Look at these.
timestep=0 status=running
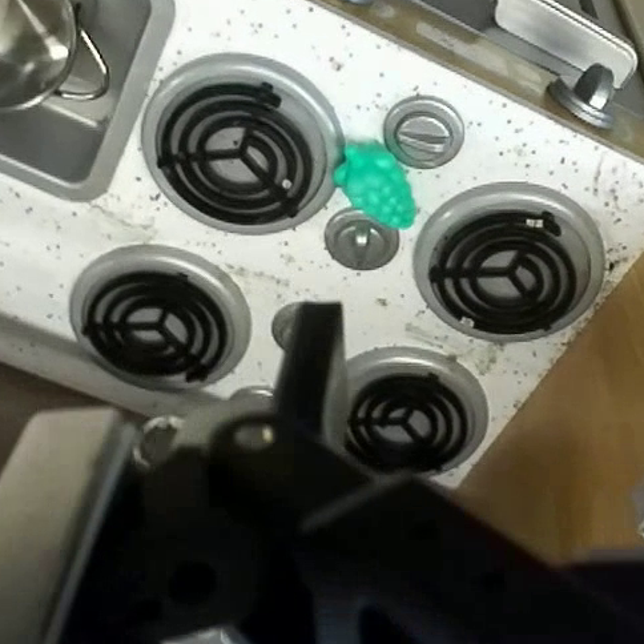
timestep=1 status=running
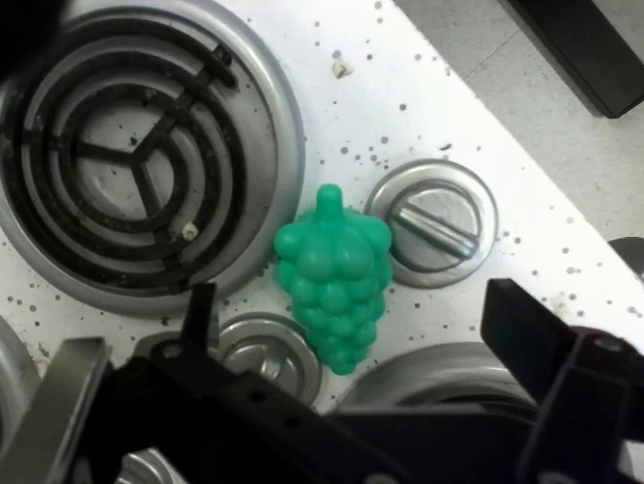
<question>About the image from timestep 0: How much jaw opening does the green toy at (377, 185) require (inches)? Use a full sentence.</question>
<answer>For the green toy at (377, 185), the width is 1.6 in.</answer>
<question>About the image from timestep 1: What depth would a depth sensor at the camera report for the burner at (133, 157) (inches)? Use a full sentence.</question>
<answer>The burner at (133, 157) sits 8.0 in from the camera.</answer>
